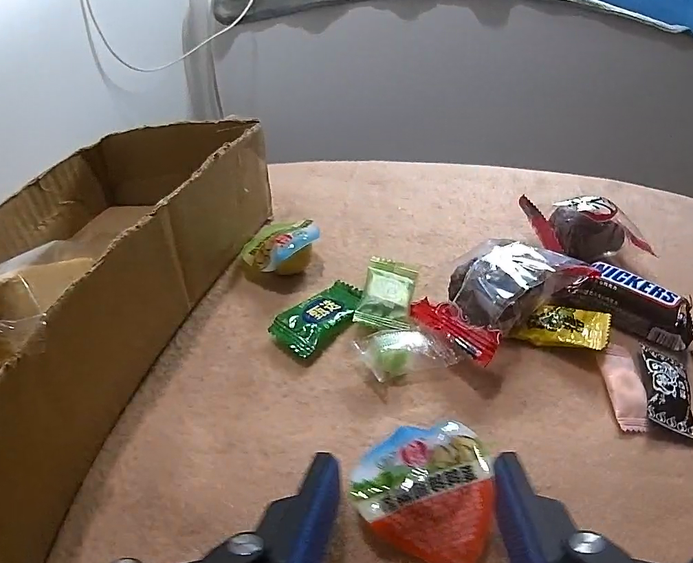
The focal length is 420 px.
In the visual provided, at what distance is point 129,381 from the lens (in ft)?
0.517

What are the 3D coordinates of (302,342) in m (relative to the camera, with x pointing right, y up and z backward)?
(-0.018, -0.025, -0.173)

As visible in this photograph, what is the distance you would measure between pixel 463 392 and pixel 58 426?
151 mm

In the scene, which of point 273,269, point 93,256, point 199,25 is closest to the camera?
point 273,269

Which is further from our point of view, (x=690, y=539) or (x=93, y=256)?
(x=93, y=256)

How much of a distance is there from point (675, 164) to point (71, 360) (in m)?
0.971

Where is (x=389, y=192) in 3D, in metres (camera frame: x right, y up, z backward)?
(0.028, 0.061, -0.284)

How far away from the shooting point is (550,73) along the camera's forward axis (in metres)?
0.612

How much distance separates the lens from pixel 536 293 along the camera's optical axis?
0.526 feet

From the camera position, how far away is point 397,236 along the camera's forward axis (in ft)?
0.790

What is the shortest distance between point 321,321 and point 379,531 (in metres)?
0.096

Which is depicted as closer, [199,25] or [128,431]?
[128,431]

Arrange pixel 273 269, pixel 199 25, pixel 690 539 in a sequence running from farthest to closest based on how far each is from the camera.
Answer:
pixel 199 25 > pixel 273 269 > pixel 690 539

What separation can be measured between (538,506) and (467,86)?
709 millimetres

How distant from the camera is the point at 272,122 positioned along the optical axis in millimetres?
721

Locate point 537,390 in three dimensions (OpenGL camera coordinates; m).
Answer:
(0.075, -0.042, -0.149)

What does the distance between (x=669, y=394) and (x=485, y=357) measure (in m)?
0.081

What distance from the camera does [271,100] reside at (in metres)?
0.696

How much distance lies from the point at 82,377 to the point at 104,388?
0.049 ft

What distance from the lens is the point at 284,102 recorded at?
2.292 feet

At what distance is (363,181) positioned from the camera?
0.992 ft

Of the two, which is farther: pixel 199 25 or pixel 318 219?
pixel 199 25

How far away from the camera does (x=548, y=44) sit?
1.904 ft
